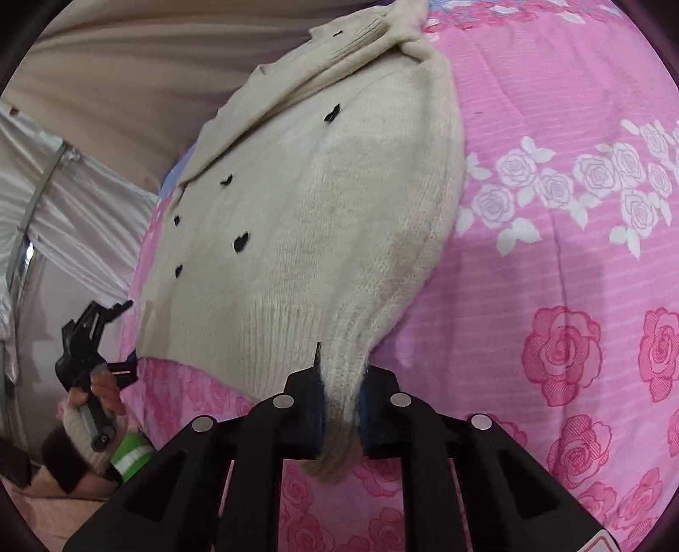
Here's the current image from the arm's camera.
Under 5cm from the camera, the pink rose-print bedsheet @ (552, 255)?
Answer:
no
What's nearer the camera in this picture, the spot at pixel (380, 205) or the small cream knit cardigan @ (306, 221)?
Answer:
the spot at pixel (380, 205)
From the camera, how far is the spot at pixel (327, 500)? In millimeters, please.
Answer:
114mm
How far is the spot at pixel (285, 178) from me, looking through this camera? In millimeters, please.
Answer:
206mm
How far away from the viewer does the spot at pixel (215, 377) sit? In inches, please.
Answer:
7.4in
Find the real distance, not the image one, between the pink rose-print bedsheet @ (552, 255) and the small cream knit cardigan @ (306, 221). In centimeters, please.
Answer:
14.0cm
